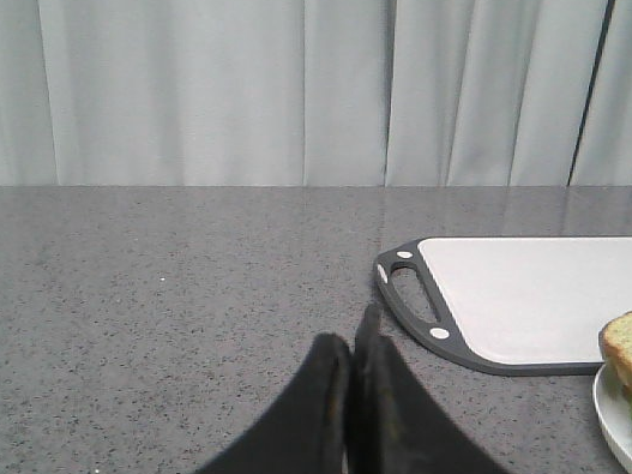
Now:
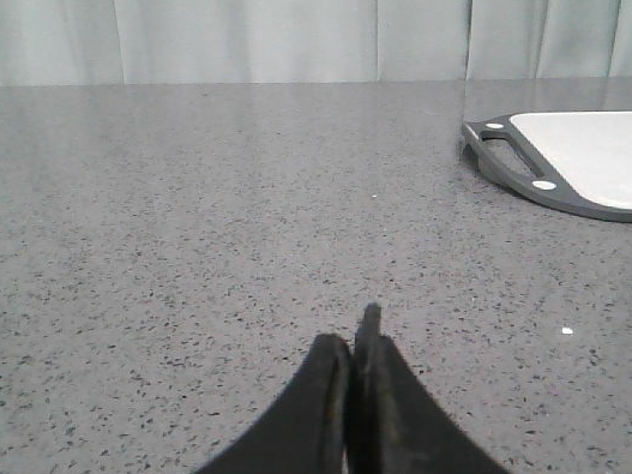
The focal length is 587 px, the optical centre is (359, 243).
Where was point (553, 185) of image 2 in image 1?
[447, 333]
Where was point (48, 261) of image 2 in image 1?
out of view
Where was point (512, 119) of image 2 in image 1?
[420, 246]
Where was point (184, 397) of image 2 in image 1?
out of view
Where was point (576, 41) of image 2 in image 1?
[481, 155]
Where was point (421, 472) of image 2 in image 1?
on the gripper
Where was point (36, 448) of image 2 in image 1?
out of view
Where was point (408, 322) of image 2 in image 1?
out of view
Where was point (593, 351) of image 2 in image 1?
out of view
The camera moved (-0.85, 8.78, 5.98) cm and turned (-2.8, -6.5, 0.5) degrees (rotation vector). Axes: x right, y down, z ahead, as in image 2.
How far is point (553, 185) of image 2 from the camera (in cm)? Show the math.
Same point in image 1: (447, 333)
Lens distortion: small
With the camera's turn undone = (447, 333) rotated by (2.8, 6.5, -0.5) degrees = (516, 305)
Parallax in y = 305 - 185 = 120 px
Pixels from centre = 305 - 243 = 62 px
Depth = (focal length * move down - pixels from centre * move ahead) / parallax = (587 * 8.78 - 62 * 5.98) / 120 = (5153.86 - 370.76) / 120 = 4783.1 / 120 = 39.9 cm
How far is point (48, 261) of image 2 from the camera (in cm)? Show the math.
Same point in image 1: out of view, so can't triangulate
Estimated depth ~ 32.6 cm
